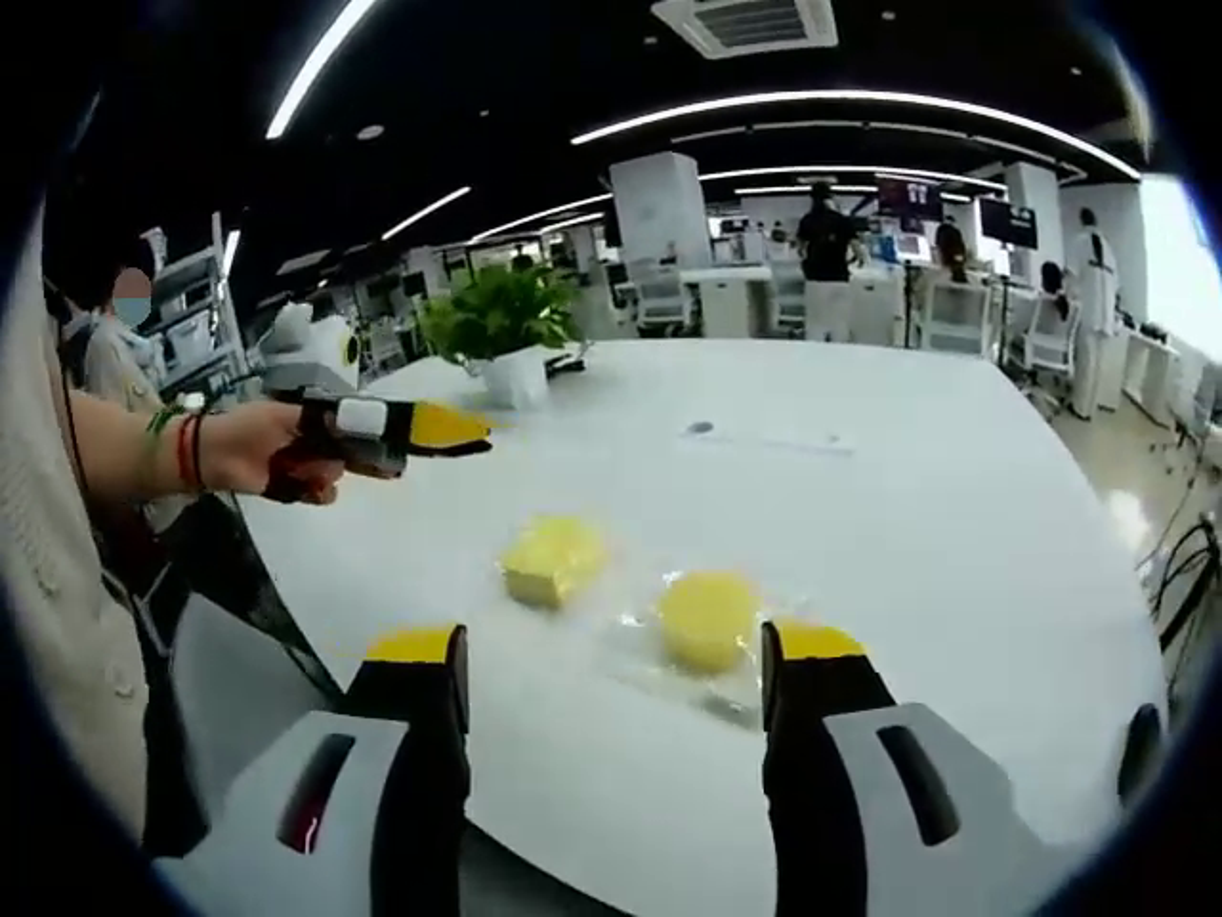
In image coordinates, is the potted plant located right or left of the round yellow silicone block @ (711, 606)?
Answer:
left
The potted plant is the goal: which vertical direction on screen gets the round yellow silicone block @ (711, 606) there?
Answer:
up
Is the paler yellow block @ (558, 554) too wide for gripper fingers that max out at 16 centimetres? Answer yes or no.
Answer:
no
The round yellow silicone block @ (711, 606) stays put; to reach it, must the potted plant move farther from the camera or closer to it?
Answer:
closer
Judging by the image, which way, down or up, should the paler yellow block @ (558, 554) go to reach the potted plant?
Answer:
up
Would a robot that picked up the paler yellow block @ (558, 554) and carried it to the potted plant need to move it farther from the camera or closer to the camera?
Answer:
farther
